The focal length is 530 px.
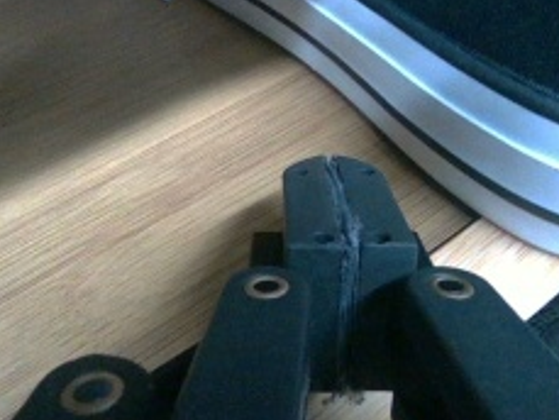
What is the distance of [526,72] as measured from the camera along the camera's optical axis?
0.319 feet

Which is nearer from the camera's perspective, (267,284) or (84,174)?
(267,284)

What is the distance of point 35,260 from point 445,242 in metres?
0.09

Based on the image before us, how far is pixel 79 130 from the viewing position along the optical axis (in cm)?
13.2

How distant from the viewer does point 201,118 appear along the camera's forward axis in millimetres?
134

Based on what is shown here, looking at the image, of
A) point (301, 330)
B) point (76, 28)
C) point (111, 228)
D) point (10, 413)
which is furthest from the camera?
point (76, 28)

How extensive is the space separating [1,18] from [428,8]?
4.99 inches

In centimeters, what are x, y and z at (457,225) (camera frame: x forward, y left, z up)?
(11.4, -3.8, -0.3)

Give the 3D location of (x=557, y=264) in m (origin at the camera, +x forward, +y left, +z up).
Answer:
(0.106, -0.055, -0.011)

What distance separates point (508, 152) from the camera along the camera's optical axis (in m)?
0.10

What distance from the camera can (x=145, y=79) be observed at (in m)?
0.14

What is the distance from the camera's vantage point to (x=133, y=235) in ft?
0.38

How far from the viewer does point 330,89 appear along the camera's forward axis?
139mm

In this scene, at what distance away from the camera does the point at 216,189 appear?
12.2cm

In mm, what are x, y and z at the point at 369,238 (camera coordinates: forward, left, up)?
(79, -13, -4)

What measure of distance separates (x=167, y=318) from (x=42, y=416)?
0.165 ft

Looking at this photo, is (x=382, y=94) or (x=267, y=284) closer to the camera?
(x=267, y=284)

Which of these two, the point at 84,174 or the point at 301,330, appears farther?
the point at 84,174

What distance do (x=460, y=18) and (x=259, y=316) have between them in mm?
73

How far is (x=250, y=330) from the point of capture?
6.4cm

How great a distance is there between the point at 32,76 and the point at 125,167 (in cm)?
4.4

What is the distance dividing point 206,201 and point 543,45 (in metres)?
0.07

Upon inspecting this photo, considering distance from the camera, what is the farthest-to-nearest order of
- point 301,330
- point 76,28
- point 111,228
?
point 76,28
point 111,228
point 301,330
